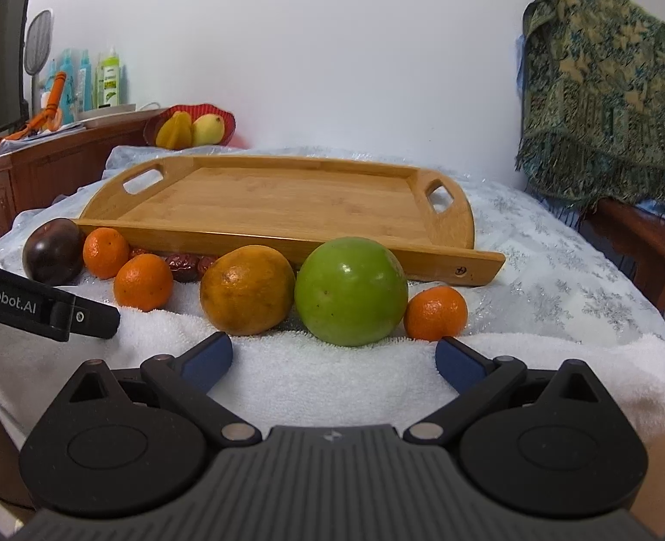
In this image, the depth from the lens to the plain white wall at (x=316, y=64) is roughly sixty-five centimetres.
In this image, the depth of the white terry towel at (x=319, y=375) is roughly thirteen centimetres.
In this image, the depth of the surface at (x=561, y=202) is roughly fifty-six centimetres.
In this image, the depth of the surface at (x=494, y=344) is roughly fourteen centimetres.
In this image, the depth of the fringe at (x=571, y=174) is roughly fifty-four centimetres.
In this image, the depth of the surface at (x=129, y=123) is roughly fifty-five centimetres.
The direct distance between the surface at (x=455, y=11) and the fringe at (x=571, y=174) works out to forty-six centimetres.
